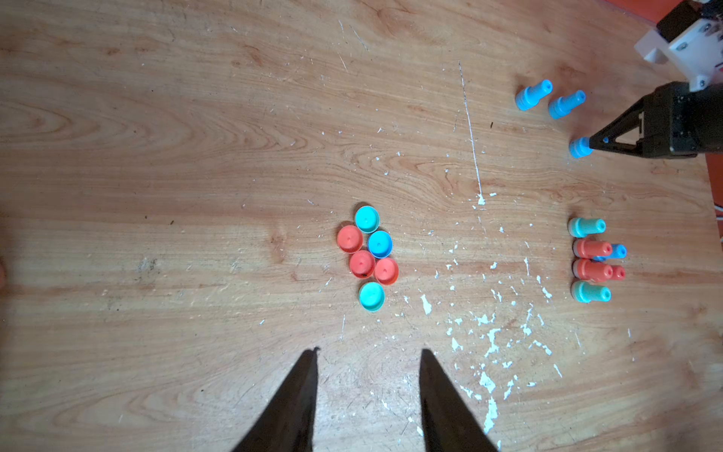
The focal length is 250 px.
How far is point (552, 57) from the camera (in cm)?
39.2
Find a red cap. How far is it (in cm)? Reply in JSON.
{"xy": [362, 259], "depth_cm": 25.7}
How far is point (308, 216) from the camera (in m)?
0.251
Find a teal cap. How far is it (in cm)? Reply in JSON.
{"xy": [372, 290], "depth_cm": 25.5}
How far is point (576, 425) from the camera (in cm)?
31.3
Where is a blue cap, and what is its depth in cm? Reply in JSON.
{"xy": [380, 245], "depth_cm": 26.5}
